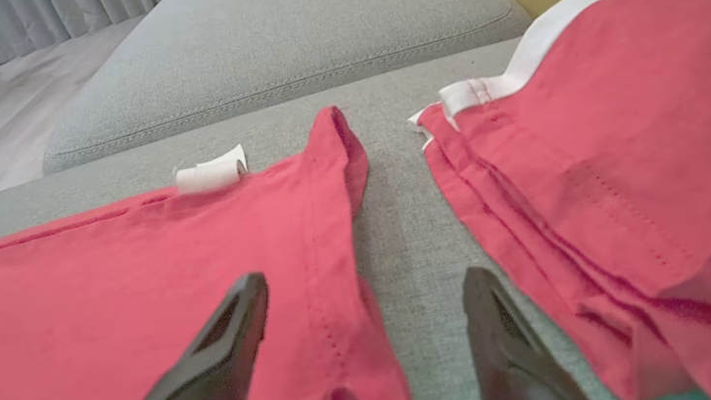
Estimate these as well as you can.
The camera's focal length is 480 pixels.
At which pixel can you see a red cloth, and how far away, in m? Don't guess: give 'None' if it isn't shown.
<25, 346>, 0.157 m
